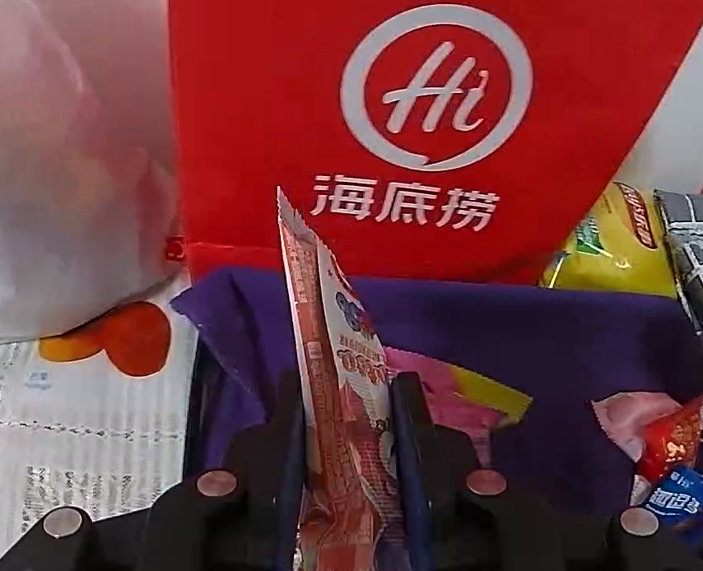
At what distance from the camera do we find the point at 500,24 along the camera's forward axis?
177mm

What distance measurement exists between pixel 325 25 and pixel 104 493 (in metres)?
0.237

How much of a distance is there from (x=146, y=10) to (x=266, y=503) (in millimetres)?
288

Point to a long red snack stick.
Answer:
[352, 468]

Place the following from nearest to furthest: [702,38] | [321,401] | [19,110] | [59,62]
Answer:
[321,401] → [19,110] → [59,62] → [702,38]

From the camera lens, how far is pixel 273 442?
9.0 cm

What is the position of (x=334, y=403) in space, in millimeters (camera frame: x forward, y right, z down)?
(104, -3, 25)

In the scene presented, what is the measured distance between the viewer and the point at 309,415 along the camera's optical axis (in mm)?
102

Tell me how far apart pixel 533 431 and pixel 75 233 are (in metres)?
0.272

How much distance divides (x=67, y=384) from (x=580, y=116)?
301 mm

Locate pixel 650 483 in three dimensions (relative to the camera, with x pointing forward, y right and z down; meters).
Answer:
(0.243, 0.175, 0.118)

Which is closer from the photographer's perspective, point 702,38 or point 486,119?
point 486,119

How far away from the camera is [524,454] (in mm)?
269

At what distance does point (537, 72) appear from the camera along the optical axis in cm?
19.5

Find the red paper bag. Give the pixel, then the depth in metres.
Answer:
(414, 16), 0.173 metres

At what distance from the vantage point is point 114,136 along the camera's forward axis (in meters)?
0.239

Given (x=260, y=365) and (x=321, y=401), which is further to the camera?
(x=260, y=365)

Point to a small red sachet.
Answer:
[673, 431]

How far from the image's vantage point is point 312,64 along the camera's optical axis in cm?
18.8

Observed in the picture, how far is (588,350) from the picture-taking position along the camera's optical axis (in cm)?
31.7
